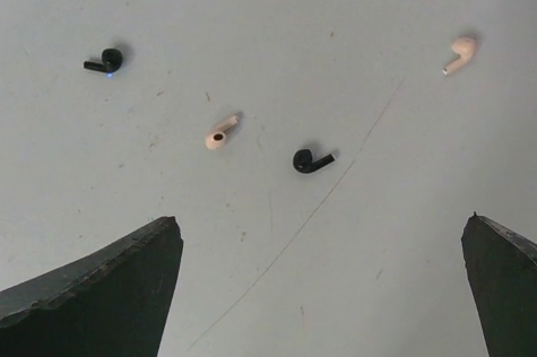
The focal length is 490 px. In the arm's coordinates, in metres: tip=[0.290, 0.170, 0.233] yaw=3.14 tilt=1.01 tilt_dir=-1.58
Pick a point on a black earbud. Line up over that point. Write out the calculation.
Black earbud: at (306, 167)
Where the gripper would land: (320, 229)
Gap right in the image ~ -0.010 m
Gap up in the image ~ 0.045 m
Image right, in the arm's axes = (cos(yaw), sin(yaw)) = (cos(3.14), sin(3.14)) = (-1.000, 0.002)
Image up, in the arm's axes = (-sin(yaw), cos(yaw)) = (-0.002, -1.000)
Move = gap right * image right + gap up * image up = -0.010 * (-1.000, 0.002) + 0.045 * (-0.002, -1.000) = (0.010, -0.045) m
Target = tip + move = (0.290, 0.170) + (0.010, -0.045) = (0.300, 0.125) m
Length of the move = sqrt(0.010**2 + (-0.045)**2) = 0.046 m
Lined up before moving (within 0.02 m)? 0.046 >= 0.02, so no
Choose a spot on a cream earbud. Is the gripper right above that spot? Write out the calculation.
Cream earbud: at (217, 137)
Where the gripper would land: (320, 229)
Gap right in the image ~ -0.077 m
Gap up in the image ~ 0.068 m
Image right, in the arm's axes = (cos(yaw), sin(yaw)) = (cos(3.14), sin(3.14)) = (-1.000, 0.002)
Image up, in the arm's axes = (-sin(yaw), cos(yaw)) = (-0.002, -1.000)
Move = gap right * image right + gap up * image up = -0.077 * (-1.000, 0.002) + 0.068 * (-0.002, -1.000) = (0.077, -0.068) m
Target = tip + move = (0.290, 0.170) + (0.077, -0.068) = (0.367, 0.102) m
Length of the move = sqrt(0.077**2 + (-0.068)**2) = 0.103 m
Lined up (within 0.02 m)? 0.103 >= 0.02, so no
